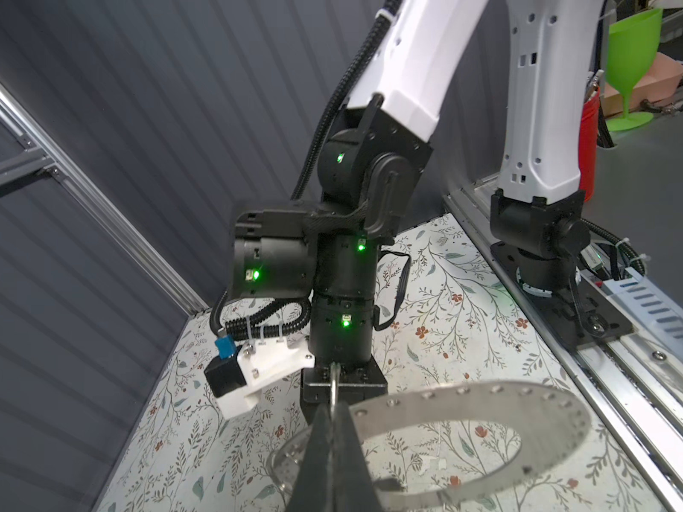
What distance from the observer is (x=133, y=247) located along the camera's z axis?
0.690 m

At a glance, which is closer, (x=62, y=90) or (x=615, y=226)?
(x=615, y=226)

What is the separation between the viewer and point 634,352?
314 millimetres

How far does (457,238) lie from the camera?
1.813 feet

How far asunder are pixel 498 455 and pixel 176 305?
0.785 m

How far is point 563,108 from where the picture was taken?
0.275 metres

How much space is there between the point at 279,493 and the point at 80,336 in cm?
48.3

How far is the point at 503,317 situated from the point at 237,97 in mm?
575

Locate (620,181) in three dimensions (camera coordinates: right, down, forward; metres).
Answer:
(0.460, -0.115, 0.491)

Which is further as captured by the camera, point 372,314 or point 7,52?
point 7,52

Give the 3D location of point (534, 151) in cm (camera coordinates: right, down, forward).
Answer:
(19.3, -9.8, 29.6)

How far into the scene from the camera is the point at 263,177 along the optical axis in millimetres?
631

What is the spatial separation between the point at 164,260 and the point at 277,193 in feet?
1.191

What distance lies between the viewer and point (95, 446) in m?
0.506

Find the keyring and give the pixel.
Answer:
(543, 401)

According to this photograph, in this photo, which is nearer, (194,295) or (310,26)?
(310,26)

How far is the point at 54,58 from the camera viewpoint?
49.9 centimetres

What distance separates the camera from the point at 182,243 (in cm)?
72.0
